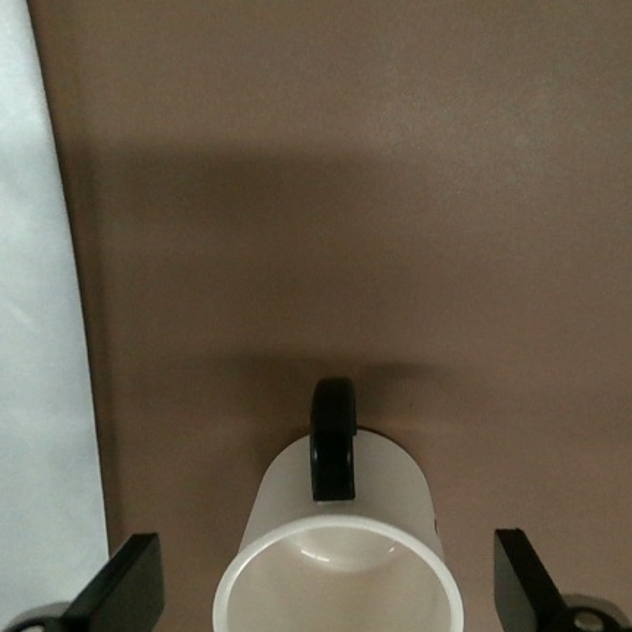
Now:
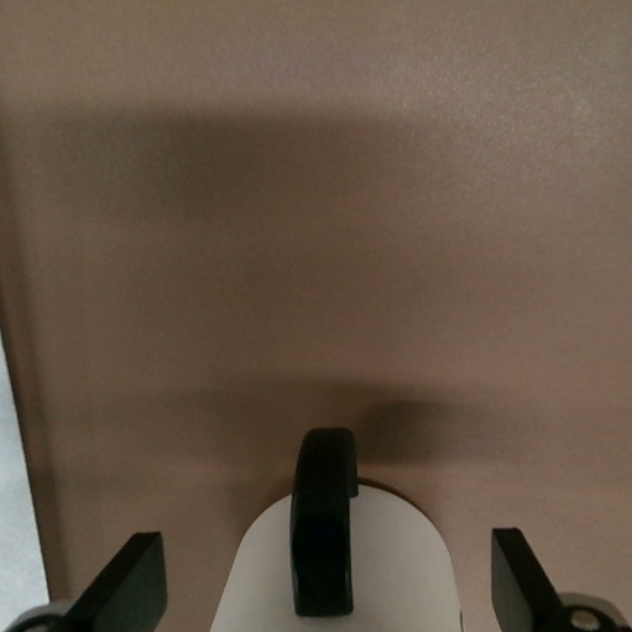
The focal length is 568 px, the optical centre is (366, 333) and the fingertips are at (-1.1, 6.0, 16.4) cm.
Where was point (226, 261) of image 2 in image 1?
[255, 258]
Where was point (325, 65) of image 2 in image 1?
[332, 108]
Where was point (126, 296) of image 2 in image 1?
[178, 282]
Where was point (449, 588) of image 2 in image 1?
[428, 501]
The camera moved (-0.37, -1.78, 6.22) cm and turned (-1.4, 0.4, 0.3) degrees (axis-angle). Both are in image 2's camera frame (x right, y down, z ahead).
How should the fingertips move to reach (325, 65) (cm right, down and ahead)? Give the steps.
In image 1: (332, 108)
Lens distortion: small
Without the rotation = (332, 108) rotated by (1.4, -0.4, -0.3) degrees = (326, 92)
Parallax in y = 92 - 65 = 27 px
Pixels from centre = 92 - 333 = -241 px
Depth = (focal length * move down - pixels from centre * move ahead) / parallax = (568 * (-1.78) - (-241) * 6.22) / 27 = (-1011.04 - (-1499.02)) / 27 = 487.98 / 27 = 18.1 cm
Right of the camera = (x - centre x) * depth / focal length = (325 - 366) * 18.1 / 568 = -1.3 cm
Down from the camera = (y - centre y) * depth / focal length = (65 - 333) * 18.1 / 568 = -8.5 cm
From the fingertips = (right, down, depth) - fingertips = (-1.3, -8.5, 18.1) - (-1.1, 6.0, 16.4) = (-0.2, -14.5, 1.7) cm
Between the fingers? no
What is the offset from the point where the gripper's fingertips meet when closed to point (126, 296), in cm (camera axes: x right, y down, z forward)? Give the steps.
In image 1: (178, 282)
Lens distortion: small
Without the rotation = (178, 282) rotated by (1.4, -0.4, -0.3) degrees = (173, 269)
Parallax in x = 173 - 126 = 47 px
Pixels from centre = 173 - 366 = -193 px
Depth = (focal length * move right - pixels from centre * move ahead) / parallax = (568 * (-0.37) - (-193) * 6.22) / 47 = (-210.16 - (-1200.46)) / 47 = 990.3 / 47 = 21.1 cm
Right of the camera = (x - centre x) * depth / focal length = (126 - 366) * 21.1 / 568 = -8.9 cm
Down from the camera = (y - centre y) * depth / focal length = (296 - 333) * 21.1 / 568 = -1.4 cm
From the fingertips = (right, down, depth) - fingertips = (-8.9, -1.4, 21.1) - (-1.1, 6.0, 16.4) = (-7.8, -7.4, 4.7) cm
Between the fingers? no
